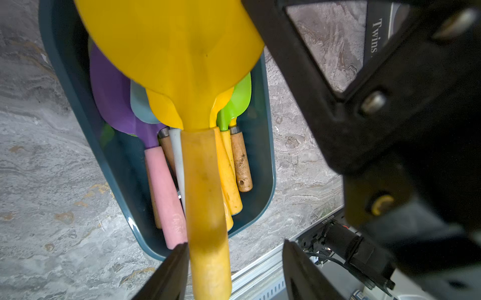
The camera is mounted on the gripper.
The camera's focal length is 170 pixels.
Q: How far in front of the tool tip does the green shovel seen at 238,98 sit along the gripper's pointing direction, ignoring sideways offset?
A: Around 13.6 centimeters to go.
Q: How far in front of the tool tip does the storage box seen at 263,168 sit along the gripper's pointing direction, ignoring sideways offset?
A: Around 12.9 centimeters to go.
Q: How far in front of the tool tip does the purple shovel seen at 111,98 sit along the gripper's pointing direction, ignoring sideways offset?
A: Around 8.8 centimeters to go.
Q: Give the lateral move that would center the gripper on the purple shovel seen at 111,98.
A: Roughly 10.7 centimeters left.
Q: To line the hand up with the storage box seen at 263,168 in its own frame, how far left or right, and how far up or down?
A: The gripper should go 3.7 centimeters right and 3.0 centimeters down.
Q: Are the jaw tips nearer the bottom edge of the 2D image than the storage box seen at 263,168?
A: Yes.
